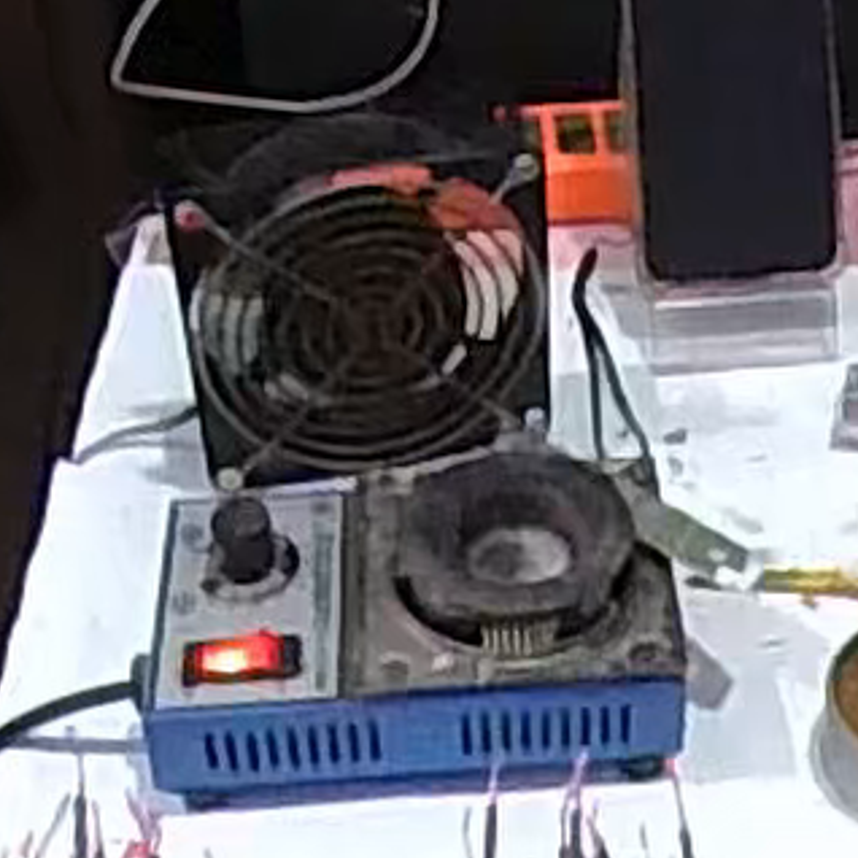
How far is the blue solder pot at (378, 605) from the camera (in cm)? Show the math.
Opposite edges: (137, 664), (683, 618)
Actual span ≈ 16.1 cm
Span in pixels = sqrt((683 - 137)^2 + (664 - 618)^2) = 548 px
Focal length ≈ 1900 px
Depth = focal length * actual span / span in pixels = 1900 * 16.1 / 548 = 55.8 cm
